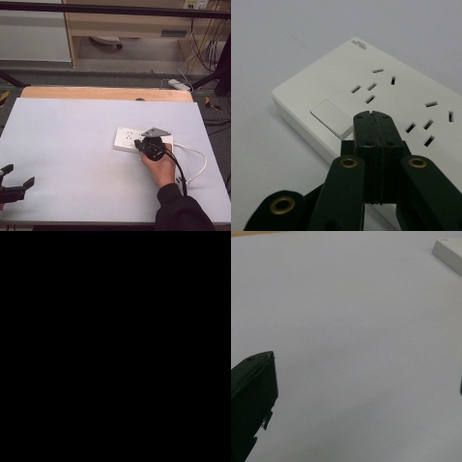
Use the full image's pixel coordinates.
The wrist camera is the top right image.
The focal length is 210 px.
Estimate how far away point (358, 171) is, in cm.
6.6
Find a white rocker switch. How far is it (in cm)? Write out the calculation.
Location: (330, 117)
Endpoints: (327, 126), (341, 110)
Size in the image = sqrt((341 - 327)^2 + (126 - 110)^2) = 21 px
Actual size: about 1.3 cm
Depth = focal length * actual size / size in the image = 210 * 1.3 / 21 = 13.0 cm
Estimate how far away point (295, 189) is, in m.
0.127
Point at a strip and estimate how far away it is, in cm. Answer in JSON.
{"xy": [439, 115], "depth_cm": 12.6}
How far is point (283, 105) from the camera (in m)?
0.135
